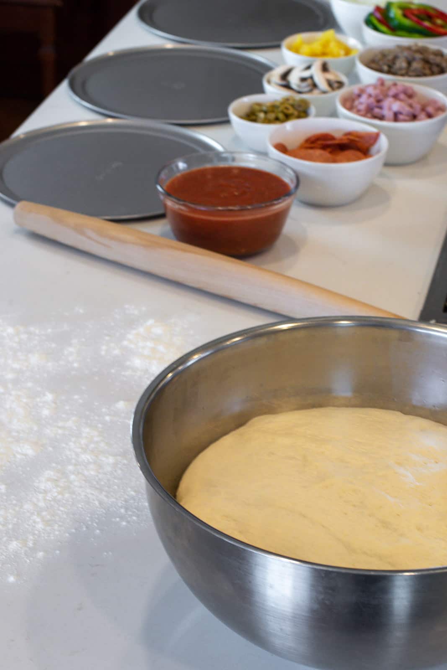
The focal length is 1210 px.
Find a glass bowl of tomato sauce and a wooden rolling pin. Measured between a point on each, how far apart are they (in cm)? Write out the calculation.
Glass bowl of tomato sauce: at (226, 199), depth ≈ 142.3 cm
Wooden rolling pin: at (188, 265), depth ≈ 134.8 cm
Difference in the image plane ≈ 9.2 cm
Depth difference = 142.3 − 134.8 = 7.5 cm
Distance = √(difference in the image plane² + depth difference²) = √(9.2² + 7.5²) = 11.9 cm
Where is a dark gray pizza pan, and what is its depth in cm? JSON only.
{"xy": [169, 82], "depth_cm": 185.8}
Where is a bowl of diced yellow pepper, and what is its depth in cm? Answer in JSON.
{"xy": [321, 50], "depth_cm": 179.0}
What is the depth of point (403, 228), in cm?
149.9
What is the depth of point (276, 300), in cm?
131.0
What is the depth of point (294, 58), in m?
1.76
